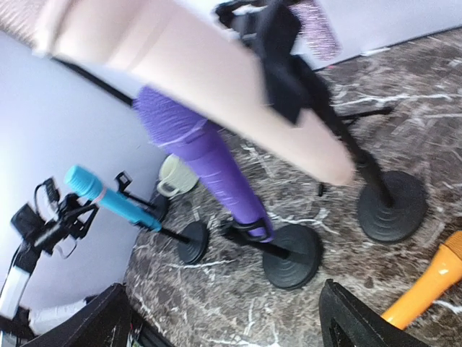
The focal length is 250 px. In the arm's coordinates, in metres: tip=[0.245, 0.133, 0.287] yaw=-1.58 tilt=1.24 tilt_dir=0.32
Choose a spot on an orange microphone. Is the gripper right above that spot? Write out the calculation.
Orange microphone: at (419, 298)
Going straight down, the gripper lands at: (373, 308)
Offset right in the picture ~ 0.066 m
Offset up in the picture ~ -0.006 m, after correcting for the viewing angle (in raw pixels, the point is above the landing spot)
Picture right, in the arm's axes = (cos(yaw), sin(yaw)) = (cos(-1.58), sin(-1.58)) = (-0.009, -1.000)
Picture up, in the arm's axes = (-sin(yaw), cos(yaw)) = (1.000, -0.009)
Move = offset right * picture right + offset up * picture up = 0.066 * (-0.009, -1.000) + (-0.006) * (1.000, -0.009) = (-0.007, -0.066) m
Goal = tip + move = (0.245, 0.133) + (-0.007, -0.066) = (0.238, 0.067) m
Distance to move = sqrt((-0.007)**2 + (-0.066)**2) = 0.066 m
Lined up (within 0.02 m)? 0.066 >= 0.02, so no
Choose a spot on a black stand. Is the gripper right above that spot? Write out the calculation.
Black stand: at (292, 256)
Going straight down, the gripper lands at: (373, 308)
Offset right in the picture ~ -0.105 m
Offset up in the picture ~ 0.108 m
Picture right, in the arm's axes = (cos(yaw), sin(yaw)) = (cos(-1.58), sin(-1.58)) = (-0.009, -1.000)
Picture up, in the arm's axes = (-sin(yaw), cos(yaw)) = (1.000, -0.009)
Move = offset right * picture right + offset up * picture up = -0.105 * (-0.009, -1.000) + 0.108 * (1.000, -0.009) = (0.109, 0.104) m
Goal = tip + move = (0.245, 0.133) + (0.109, 0.104) = (0.354, 0.237) m
Distance to move = sqrt(0.109**2 + 0.104**2) = 0.151 m
Lined up (within 0.02 m)? 0.151 >= 0.02, so no
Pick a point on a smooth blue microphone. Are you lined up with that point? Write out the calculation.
Smooth blue microphone: at (87, 186)
Going straight down, the gripper lands at: (373, 308)
Offset right in the picture ~ -0.293 m
Offset up in the picture ~ 0.190 m
Picture right, in the arm's axes = (cos(yaw), sin(yaw)) = (cos(-1.58), sin(-1.58)) = (-0.009, -1.000)
Picture up, in the arm's axes = (-sin(yaw), cos(yaw)) = (1.000, -0.009)
Move = offset right * picture right + offset up * picture up = -0.293 * (-0.009, -1.000) + 0.190 * (1.000, -0.009) = (0.193, 0.291) m
Goal = tip + move = (0.245, 0.133) + (0.193, 0.291) = (0.438, 0.424) m
Distance to move = sqrt(0.193**2 + 0.291**2) = 0.349 m
Lined up (within 0.02 m)? 0.349 >= 0.02, so no
